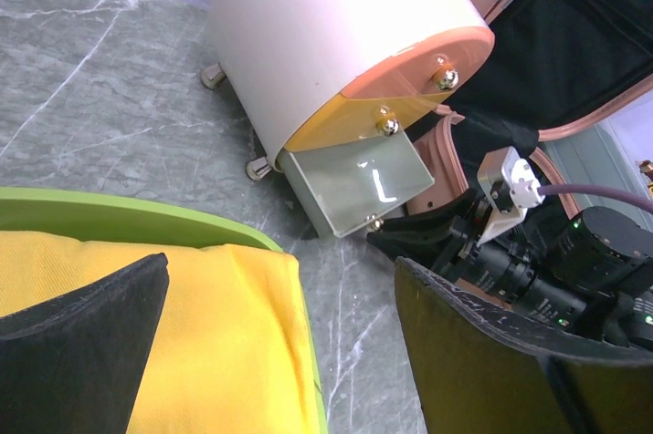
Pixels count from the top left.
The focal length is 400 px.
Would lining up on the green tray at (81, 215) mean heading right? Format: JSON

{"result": false}

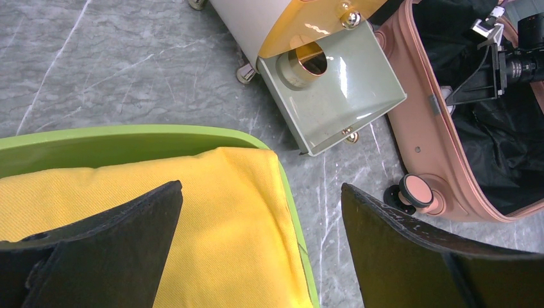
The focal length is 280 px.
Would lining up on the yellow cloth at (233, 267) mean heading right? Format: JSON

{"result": false}

